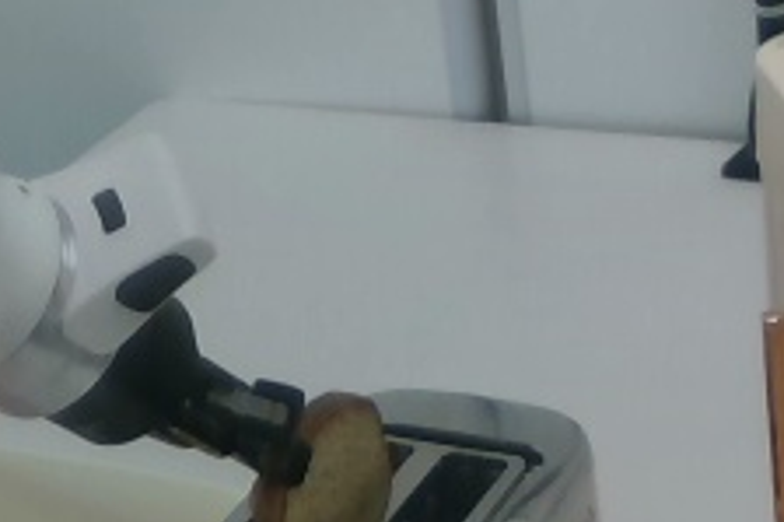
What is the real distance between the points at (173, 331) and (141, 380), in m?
0.028
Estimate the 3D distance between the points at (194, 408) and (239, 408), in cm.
2.1
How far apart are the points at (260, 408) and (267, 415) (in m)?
0.004
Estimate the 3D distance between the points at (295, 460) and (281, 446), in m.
0.076
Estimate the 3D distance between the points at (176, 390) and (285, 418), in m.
0.051
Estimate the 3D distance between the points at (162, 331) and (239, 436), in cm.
9.4
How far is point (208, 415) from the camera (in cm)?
92.3
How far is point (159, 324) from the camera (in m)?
0.893
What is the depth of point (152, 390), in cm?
89.6
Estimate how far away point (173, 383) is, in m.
0.903
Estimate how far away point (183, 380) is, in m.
0.906
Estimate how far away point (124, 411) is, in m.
0.897
